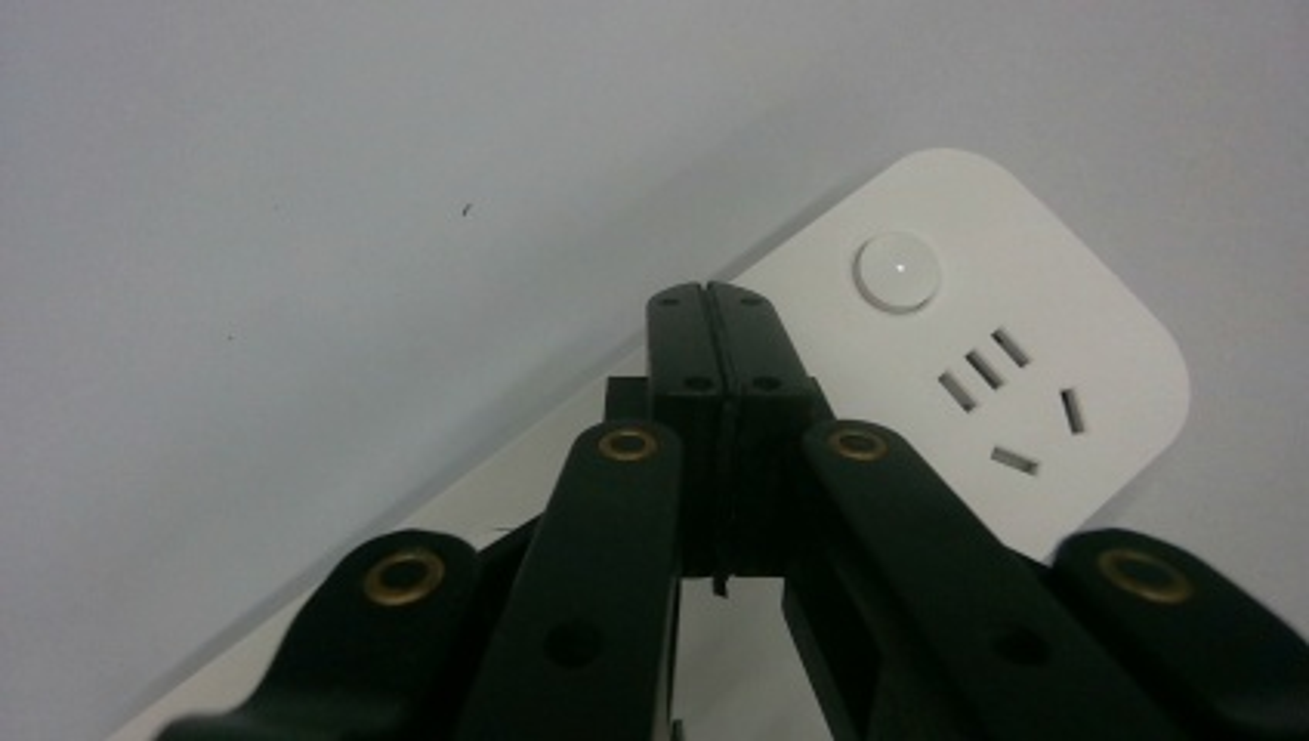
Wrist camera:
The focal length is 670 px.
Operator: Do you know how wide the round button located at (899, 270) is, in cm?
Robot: 1.5 cm.
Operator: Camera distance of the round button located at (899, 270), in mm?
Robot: 117 mm.
